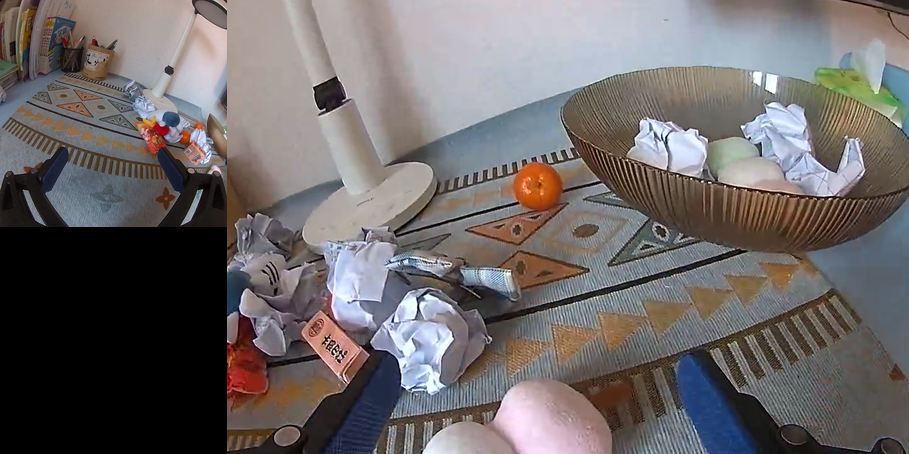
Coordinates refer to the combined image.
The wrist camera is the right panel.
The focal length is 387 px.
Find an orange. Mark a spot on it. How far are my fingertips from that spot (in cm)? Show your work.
Where the fingertips would meet: at (540, 356), depth ≈ 12.9 cm
Orange: at (537, 186), depth ≈ 29.4 cm
Forward = object depth - fingertip depth = 29.4 - 12.9 = 16.5 cm
Right of the fingertips ≈ -0.1 cm
Down from the fingertips ≈ -8.6 cm
Total distance = √(forward² + right² + down²) = √(16.5² + (-0.1)² + (-8.6)²) = 18.6 cm
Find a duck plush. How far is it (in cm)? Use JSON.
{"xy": [251, 295], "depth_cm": 20.4}
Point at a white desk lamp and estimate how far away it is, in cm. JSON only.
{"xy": [370, 195], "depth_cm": 38.2}
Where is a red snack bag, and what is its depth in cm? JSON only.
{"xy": [236, 373], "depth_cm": 19.9}
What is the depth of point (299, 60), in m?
0.364
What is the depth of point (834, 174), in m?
0.197
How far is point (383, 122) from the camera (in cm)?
43.2
